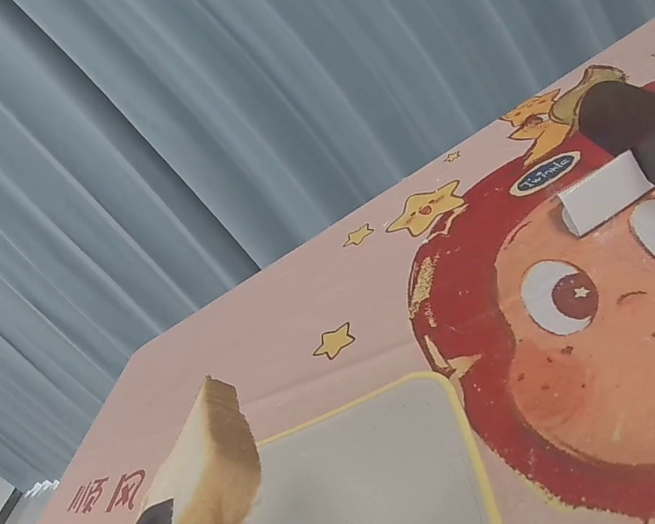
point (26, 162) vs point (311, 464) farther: Point (26, 162)
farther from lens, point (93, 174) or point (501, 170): Point (93, 174)
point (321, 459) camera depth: 212 millimeters
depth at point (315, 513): 182 millimeters
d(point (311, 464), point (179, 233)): 919 millimeters
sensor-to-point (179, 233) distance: 1015 millimeters
